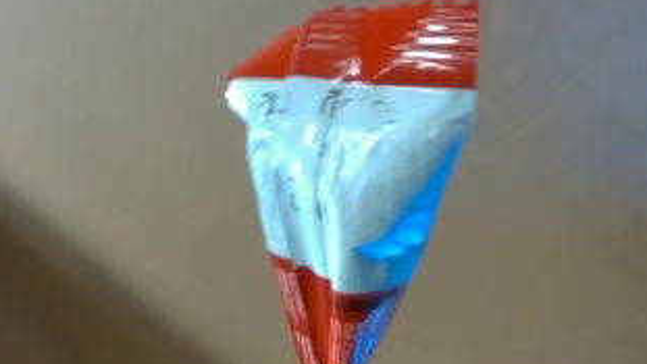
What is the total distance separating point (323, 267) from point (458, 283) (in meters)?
0.192

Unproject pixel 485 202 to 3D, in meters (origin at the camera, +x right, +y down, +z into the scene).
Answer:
(0.052, 0.007, 0.214)

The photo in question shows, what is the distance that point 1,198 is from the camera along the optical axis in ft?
3.060

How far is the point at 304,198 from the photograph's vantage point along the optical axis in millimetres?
88

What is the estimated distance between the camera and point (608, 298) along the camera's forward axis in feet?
0.687

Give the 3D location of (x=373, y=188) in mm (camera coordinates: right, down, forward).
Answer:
(6, 1, 85)

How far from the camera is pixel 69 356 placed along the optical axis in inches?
35.58

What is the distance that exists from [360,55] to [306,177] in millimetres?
20

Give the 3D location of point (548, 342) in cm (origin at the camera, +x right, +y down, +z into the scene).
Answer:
(8.6, 6.1, 25.6)

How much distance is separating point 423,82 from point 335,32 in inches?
0.63

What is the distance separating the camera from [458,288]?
0.271m

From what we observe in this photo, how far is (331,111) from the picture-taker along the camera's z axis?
8.9 centimetres

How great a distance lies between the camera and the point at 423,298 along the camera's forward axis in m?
0.301

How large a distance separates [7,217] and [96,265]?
138 mm

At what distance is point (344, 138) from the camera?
3.42 inches

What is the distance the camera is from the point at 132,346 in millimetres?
926

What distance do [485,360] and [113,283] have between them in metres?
0.730
